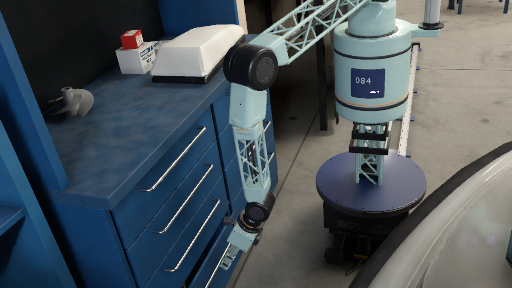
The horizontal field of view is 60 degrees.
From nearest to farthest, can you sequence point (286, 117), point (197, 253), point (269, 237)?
point (197, 253)
point (269, 237)
point (286, 117)

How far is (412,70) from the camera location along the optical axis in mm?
3583

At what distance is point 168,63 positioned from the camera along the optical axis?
5.519 feet

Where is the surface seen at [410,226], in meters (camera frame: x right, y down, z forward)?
(0.300, 0.160, 0.866)

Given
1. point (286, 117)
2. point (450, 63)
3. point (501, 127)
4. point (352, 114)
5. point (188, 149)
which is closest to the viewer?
point (188, 149)

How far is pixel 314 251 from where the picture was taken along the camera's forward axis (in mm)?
2047

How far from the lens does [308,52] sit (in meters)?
4.343

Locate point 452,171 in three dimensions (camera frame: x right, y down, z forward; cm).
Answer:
(107.6, 15.1, 244.5)

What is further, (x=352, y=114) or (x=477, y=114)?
(x=477, y=114)

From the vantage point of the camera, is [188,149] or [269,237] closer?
[188,149]

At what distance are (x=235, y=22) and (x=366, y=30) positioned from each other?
72.3 centimetres

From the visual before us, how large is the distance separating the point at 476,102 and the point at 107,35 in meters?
2.475

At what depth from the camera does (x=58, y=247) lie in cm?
116.9

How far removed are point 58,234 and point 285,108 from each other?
7.533 feet

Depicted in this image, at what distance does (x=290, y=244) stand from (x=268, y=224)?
185 millimetres

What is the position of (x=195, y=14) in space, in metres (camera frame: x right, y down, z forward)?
(-0.292, -0.624, 2.151)

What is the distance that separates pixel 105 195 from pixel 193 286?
592 millimetres

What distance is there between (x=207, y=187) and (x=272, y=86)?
86.44 inches

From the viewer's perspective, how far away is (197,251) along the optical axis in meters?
1.618

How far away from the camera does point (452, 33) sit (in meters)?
4.335

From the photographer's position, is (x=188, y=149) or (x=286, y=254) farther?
(x=286, y=254)

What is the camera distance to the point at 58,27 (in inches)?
63.37

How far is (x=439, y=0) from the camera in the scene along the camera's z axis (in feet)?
5.200
